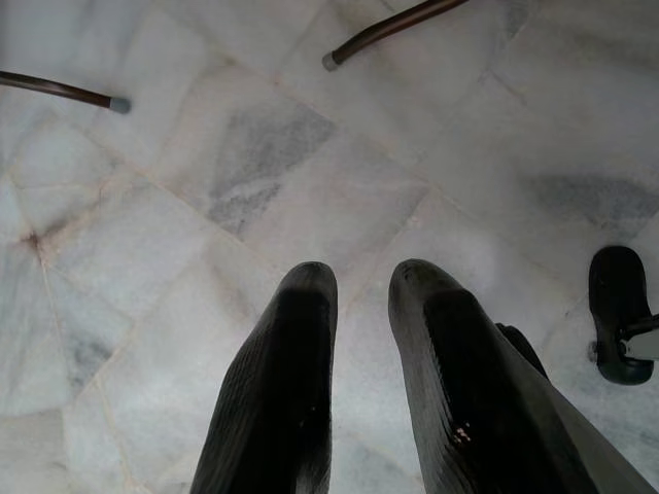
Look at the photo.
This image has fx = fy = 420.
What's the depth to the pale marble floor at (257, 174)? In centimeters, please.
approx. 72.3cm
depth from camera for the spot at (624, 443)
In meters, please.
approx. 0.619m
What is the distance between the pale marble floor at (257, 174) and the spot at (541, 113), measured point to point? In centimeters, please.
approx. 46.9cm
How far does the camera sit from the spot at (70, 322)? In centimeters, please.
approx. 78.3cm
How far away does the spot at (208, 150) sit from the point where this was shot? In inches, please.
approx. 29.1in
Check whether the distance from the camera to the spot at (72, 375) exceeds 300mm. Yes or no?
yes
